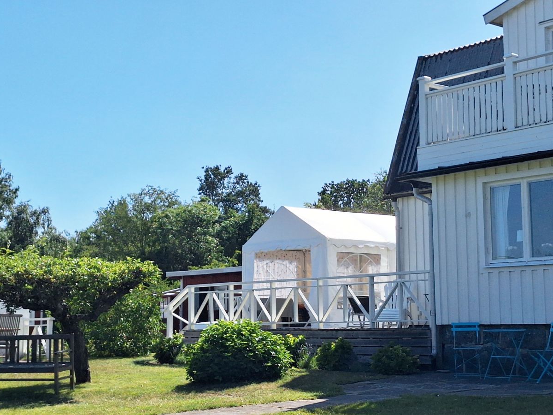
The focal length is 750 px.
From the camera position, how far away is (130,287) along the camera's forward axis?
1206 cm

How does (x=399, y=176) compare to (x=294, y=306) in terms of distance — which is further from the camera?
(x=294, y=306)

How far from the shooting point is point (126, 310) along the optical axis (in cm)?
1848

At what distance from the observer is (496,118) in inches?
468

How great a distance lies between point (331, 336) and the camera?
14.5m

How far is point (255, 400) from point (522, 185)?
17.3ft

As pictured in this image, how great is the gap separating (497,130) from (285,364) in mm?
5021

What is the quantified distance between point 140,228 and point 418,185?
1796 inches

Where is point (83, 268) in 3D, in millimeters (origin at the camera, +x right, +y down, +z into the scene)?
(-3006, 950, 11622)

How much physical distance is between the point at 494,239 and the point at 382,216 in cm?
1067

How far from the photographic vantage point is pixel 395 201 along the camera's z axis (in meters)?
16.6

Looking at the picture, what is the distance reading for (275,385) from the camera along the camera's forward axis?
11.2 meters

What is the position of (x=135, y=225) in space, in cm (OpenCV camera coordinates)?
(-1079, 136, 5726)

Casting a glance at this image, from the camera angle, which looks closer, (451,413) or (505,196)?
(451,413)

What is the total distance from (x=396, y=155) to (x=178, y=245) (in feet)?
118

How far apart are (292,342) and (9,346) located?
485 cm

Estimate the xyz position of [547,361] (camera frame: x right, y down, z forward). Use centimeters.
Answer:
(395, 224, 1086)

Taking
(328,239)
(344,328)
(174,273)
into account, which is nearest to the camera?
(344,328)

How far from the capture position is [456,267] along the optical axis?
1224cm

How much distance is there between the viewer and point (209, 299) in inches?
686

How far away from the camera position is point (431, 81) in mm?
12795

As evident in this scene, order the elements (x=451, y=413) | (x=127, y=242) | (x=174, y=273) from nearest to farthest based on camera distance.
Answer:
1. (x=451, y=413)
2. (x=174, y=273)
3. (x=127, y=242)

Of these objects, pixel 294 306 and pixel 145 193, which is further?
pixel 145 193
